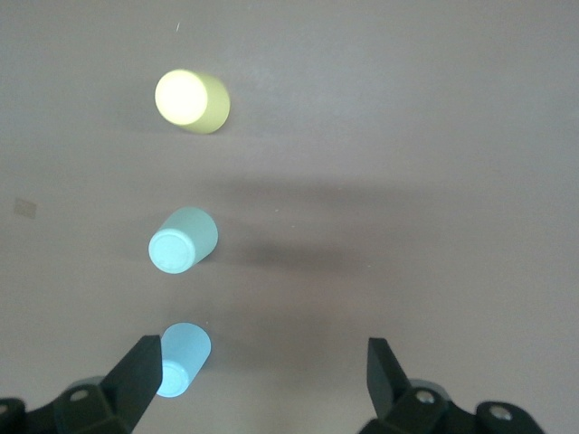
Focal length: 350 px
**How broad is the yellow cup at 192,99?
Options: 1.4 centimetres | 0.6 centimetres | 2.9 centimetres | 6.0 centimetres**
6.0 centimetres

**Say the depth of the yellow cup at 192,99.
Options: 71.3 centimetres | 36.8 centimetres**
36.8 centimetres

